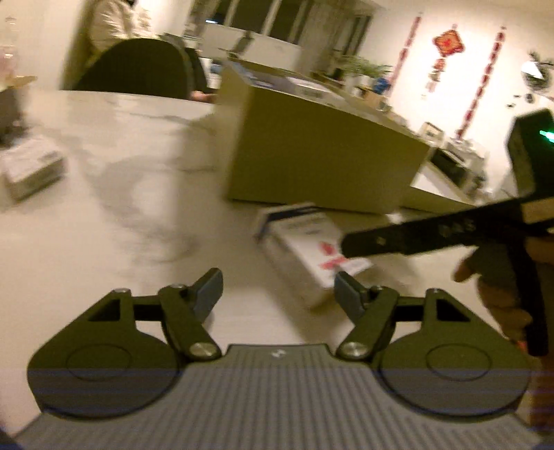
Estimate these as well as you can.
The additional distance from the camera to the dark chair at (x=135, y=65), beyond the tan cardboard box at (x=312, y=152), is 33.4 centimeters.
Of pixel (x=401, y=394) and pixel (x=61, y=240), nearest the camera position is pixel (x=401, y=394).
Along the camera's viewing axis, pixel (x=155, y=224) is 19.3 centimeters out.
